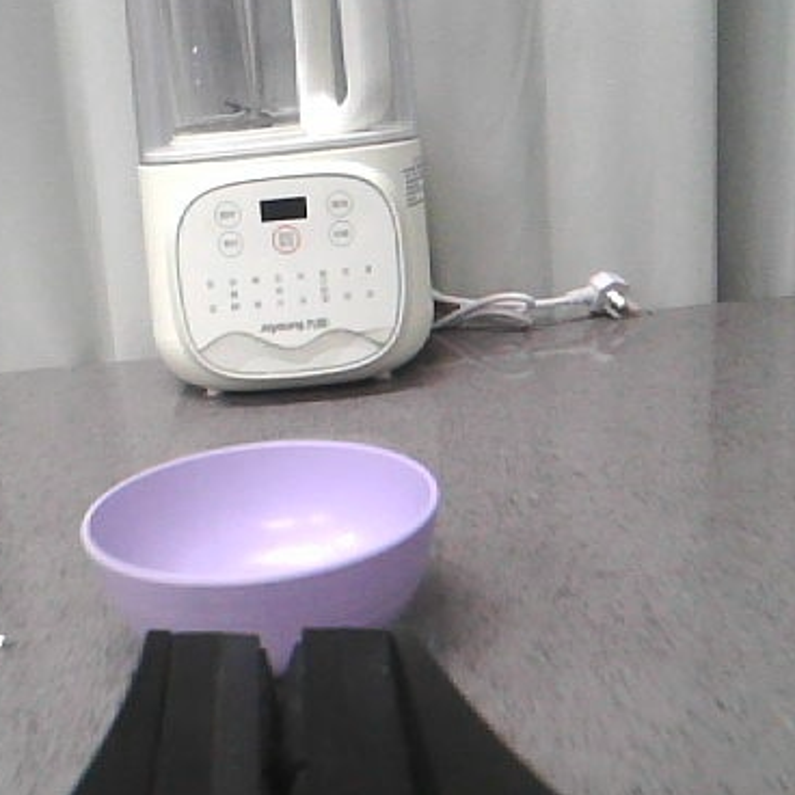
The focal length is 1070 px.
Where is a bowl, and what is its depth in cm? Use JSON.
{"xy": [275, 539], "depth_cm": 45.2}
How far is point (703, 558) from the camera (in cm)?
44.6
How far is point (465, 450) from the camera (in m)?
0.603
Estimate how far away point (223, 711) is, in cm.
9.7
